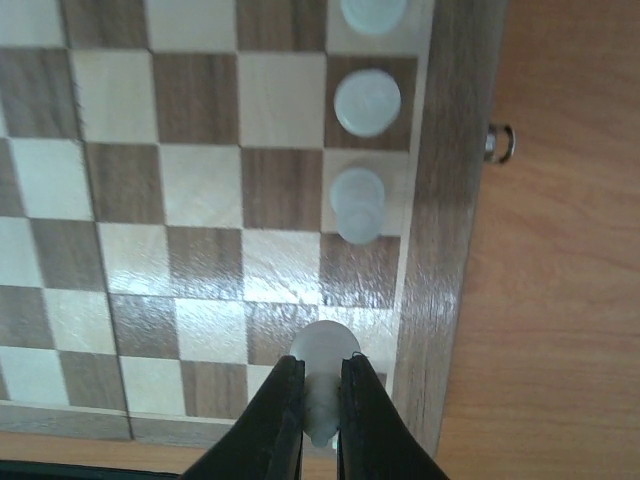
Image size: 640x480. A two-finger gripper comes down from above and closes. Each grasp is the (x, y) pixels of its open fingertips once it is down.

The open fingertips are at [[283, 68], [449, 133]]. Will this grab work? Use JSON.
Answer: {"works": true}

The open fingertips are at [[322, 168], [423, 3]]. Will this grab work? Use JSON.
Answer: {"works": false, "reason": "blocked"}

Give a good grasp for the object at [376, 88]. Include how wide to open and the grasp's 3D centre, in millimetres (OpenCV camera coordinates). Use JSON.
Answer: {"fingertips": [[307, 84], [426, 121]], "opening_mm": 41, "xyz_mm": [15, -45, 129]}

